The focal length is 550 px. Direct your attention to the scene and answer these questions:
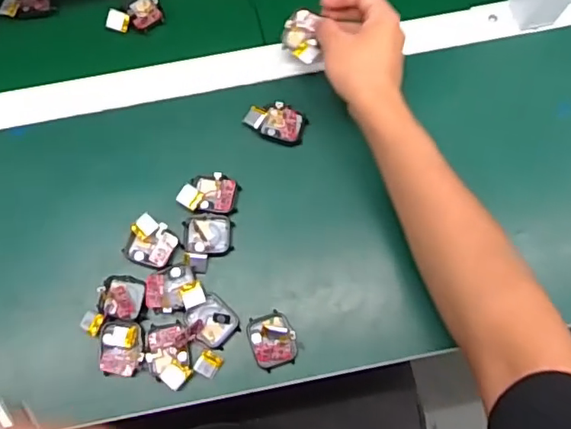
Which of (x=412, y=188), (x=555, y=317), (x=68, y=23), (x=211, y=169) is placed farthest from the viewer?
(x=68, y=23)

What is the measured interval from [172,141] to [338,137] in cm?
16.1

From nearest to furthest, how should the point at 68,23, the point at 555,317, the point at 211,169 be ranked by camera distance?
the point at 555,317, the point at 211,169, the point at 68,23

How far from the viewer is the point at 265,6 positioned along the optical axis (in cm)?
59.5

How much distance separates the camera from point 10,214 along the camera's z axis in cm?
51.1

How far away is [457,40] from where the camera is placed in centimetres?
59.1

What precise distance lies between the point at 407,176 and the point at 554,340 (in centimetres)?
16.3

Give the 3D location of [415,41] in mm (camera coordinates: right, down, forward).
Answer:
(140, -186, 600)

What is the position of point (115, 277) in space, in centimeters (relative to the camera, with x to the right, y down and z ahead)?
(-15.5, 5.7, 49.1)

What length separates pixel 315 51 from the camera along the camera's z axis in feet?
1.741

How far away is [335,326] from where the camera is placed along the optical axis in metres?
0.495

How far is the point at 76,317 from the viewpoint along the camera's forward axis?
0.492 metres

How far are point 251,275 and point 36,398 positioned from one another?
0.222 meters

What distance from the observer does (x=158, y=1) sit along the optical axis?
57.7 centimetres

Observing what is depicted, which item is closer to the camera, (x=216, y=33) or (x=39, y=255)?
(x=39, y=255)

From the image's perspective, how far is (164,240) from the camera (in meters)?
0.495

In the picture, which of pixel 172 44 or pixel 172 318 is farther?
pixel 172 44

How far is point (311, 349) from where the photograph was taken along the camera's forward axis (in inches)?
19.17

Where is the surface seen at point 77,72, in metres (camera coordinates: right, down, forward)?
(-0.225, -0.154, 0.579)

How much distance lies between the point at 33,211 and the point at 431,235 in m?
0.366

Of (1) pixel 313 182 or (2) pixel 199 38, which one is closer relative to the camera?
(1) pixel 313 182

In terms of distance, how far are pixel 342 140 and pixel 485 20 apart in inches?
8.14

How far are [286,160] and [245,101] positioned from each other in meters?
0.073
